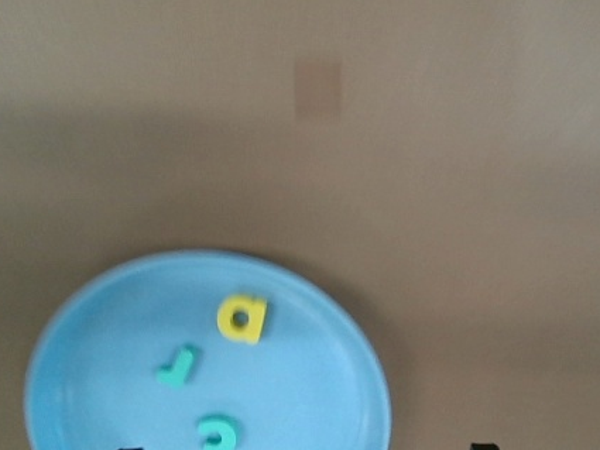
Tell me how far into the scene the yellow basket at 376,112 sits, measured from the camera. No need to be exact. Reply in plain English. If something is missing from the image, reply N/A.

N/A

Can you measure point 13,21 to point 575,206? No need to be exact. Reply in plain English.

It comes to 30 centimetres.

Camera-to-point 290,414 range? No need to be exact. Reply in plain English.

Estimated at 32 centimetres.

